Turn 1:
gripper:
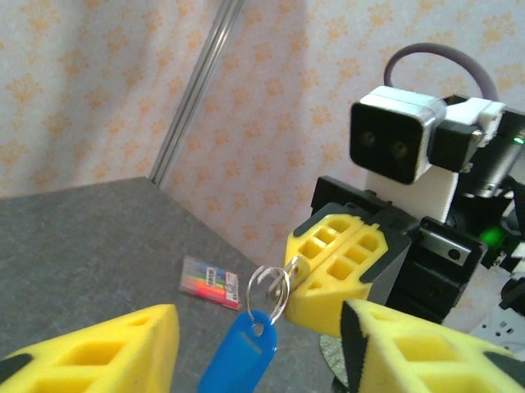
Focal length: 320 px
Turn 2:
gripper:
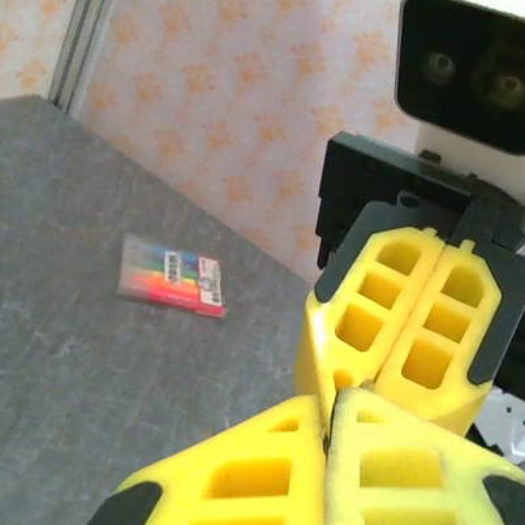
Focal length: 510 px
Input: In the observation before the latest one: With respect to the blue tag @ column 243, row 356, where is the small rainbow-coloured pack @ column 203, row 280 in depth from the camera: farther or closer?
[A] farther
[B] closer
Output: A
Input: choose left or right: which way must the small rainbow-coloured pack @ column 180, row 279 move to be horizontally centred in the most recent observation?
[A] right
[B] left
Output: A
